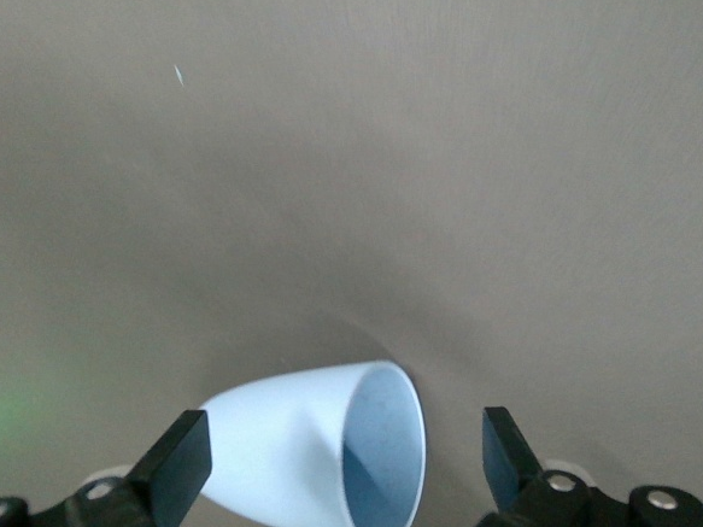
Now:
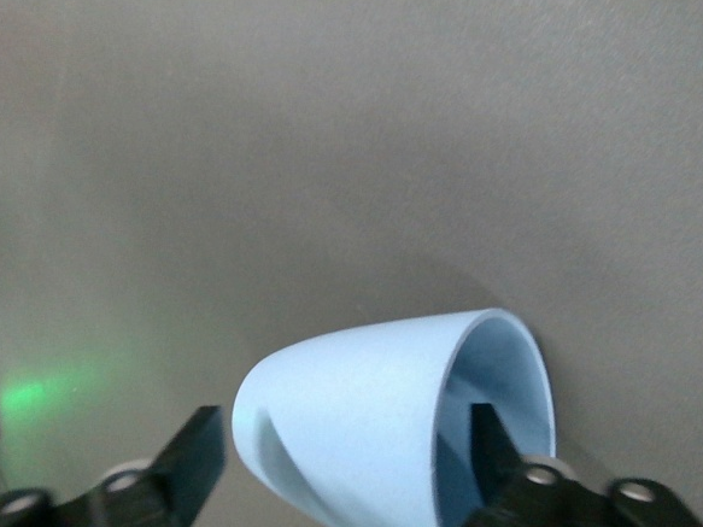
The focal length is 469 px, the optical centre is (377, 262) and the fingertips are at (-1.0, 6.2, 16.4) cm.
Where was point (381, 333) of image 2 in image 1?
[300, 379]
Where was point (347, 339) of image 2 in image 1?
[275, 384]
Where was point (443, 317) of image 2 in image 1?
[346, 367]
